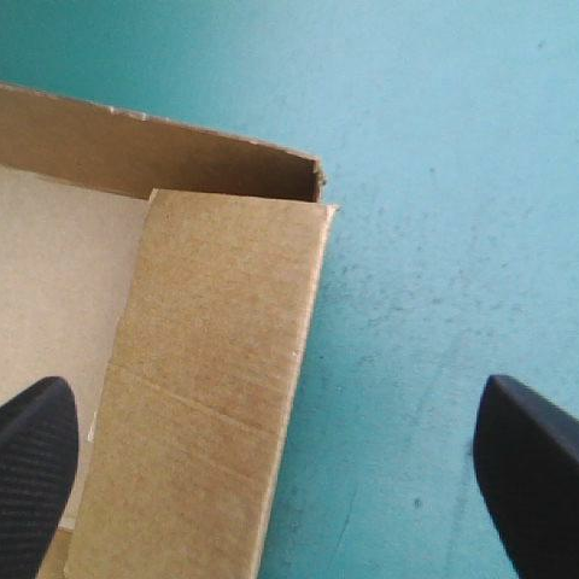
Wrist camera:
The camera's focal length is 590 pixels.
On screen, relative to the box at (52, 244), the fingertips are lower.
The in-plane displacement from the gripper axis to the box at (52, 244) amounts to 0.12 m left and 0.04 m down.
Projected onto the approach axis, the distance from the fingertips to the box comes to 0.21 m.
